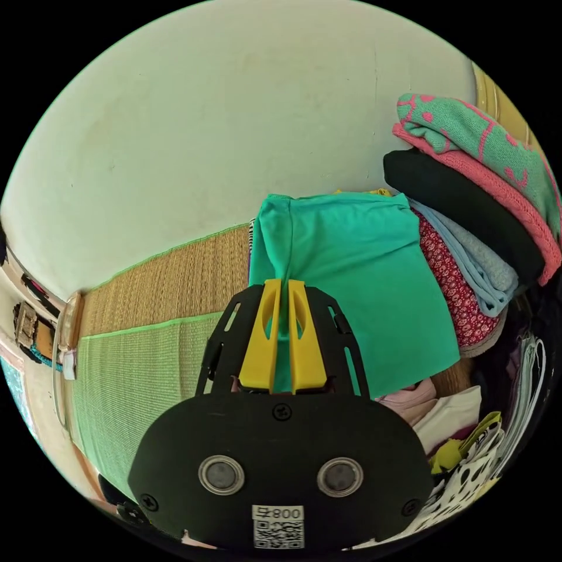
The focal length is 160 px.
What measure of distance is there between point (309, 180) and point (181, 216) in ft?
1.18

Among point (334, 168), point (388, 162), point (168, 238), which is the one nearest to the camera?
point (388, 162)

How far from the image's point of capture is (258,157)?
0.30 meters

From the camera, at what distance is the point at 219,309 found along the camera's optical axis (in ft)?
1.12

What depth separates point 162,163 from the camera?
0.797 ft

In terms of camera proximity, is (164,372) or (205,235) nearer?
(164,372)

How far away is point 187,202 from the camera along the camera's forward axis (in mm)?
349

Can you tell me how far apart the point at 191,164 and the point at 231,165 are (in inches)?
3.65

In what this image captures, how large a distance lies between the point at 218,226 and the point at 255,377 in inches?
18.53

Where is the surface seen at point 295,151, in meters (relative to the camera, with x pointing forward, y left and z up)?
(0.295, -0.030, 0.297)

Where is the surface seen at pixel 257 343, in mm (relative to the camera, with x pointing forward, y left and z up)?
(74, 12, -27)

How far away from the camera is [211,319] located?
0.33 metres

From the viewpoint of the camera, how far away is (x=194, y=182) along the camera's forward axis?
0.31m

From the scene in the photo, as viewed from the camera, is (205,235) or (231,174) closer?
(231,174)

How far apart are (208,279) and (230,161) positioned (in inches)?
11.11

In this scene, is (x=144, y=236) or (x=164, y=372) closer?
(x=164, y=372)

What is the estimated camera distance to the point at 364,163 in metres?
0.32

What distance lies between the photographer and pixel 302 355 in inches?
2.72

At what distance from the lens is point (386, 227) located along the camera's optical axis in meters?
0.23

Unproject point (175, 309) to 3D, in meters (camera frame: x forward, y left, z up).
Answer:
(0.356, 0.265, -0.061)

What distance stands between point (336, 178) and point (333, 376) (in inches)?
17.84

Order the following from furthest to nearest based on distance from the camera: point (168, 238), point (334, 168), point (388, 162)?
point (168, 238) → point (334, 168) → point (388, 162)

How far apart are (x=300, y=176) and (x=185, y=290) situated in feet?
1.33
